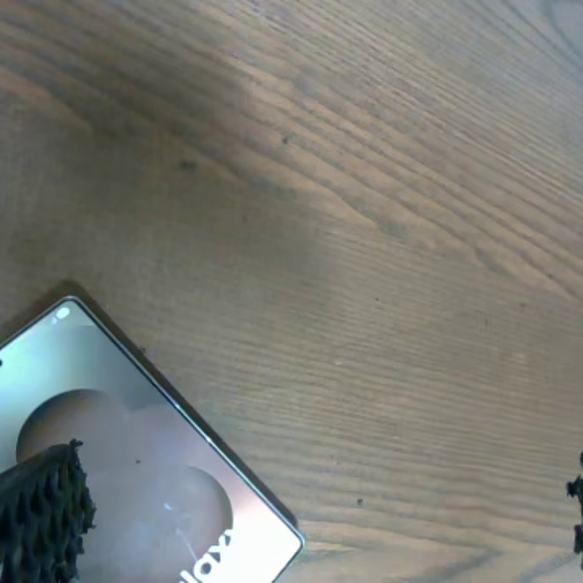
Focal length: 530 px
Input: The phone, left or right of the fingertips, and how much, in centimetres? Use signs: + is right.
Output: -12
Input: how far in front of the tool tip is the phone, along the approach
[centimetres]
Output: 11
